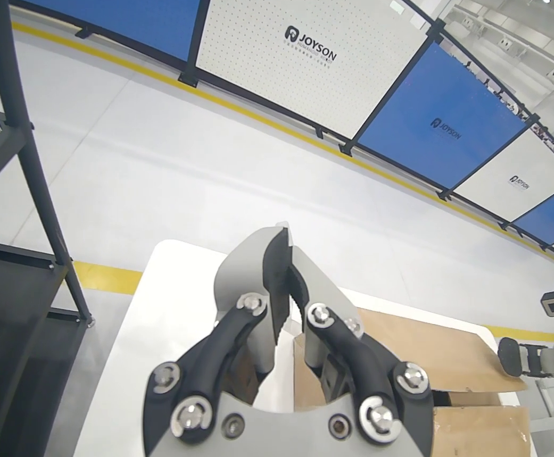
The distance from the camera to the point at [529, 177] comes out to 2.6 m.
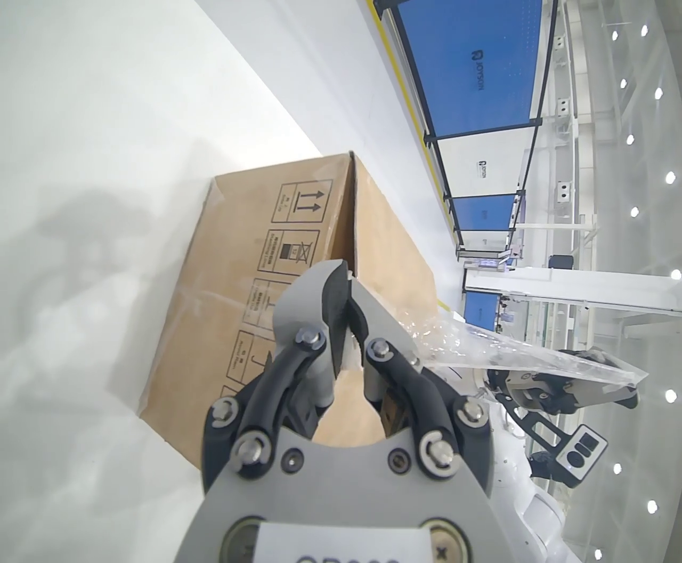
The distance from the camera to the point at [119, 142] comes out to 0.2 m.
